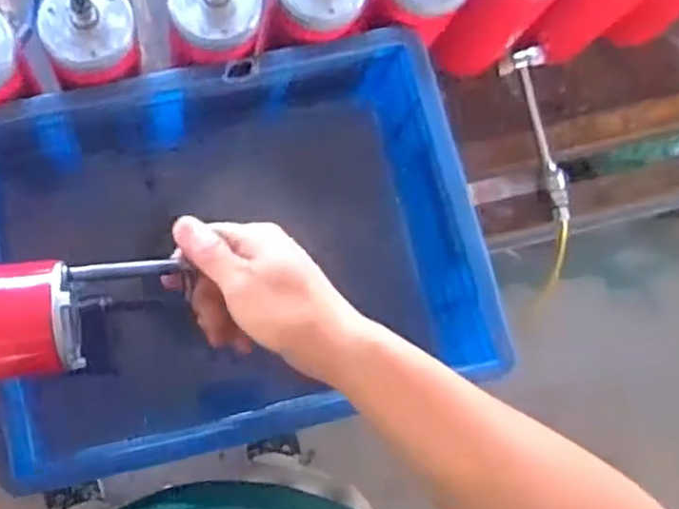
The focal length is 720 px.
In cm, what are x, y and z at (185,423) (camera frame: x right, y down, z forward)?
(-15.2, 16.5, 67.7)

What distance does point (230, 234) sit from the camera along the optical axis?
480 mm

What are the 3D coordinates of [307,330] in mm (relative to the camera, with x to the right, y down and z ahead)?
(-23, 48, 452)

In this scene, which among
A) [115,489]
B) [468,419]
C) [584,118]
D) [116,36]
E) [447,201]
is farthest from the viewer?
[115,489]

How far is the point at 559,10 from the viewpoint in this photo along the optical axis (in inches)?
28.40

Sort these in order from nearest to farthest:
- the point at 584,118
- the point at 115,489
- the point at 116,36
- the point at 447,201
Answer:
1. the point at 116,36
2. the point at 447,201
3. the point at 584,118
4. the point at 115,489

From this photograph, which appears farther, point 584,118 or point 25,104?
point 584,118

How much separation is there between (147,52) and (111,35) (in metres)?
0.188

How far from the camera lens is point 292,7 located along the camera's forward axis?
0.574 m

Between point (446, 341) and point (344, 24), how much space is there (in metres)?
0.279

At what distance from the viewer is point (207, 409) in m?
0.687

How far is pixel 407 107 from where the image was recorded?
2.058 feet

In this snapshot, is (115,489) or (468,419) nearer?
(468,419)

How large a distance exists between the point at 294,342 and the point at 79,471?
22.6 cm

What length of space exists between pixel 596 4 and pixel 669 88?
0.561 ft

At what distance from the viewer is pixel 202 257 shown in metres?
0.468

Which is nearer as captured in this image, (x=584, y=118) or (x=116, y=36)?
(x=116, y=36)

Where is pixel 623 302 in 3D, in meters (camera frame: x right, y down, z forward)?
(0.551, 0.097, 1.558)

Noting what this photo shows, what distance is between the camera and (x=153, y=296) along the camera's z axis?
66.9cm

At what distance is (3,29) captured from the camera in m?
0.508

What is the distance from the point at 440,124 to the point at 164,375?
1.115 feet

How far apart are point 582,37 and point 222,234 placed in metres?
0.449

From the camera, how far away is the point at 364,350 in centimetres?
44.1
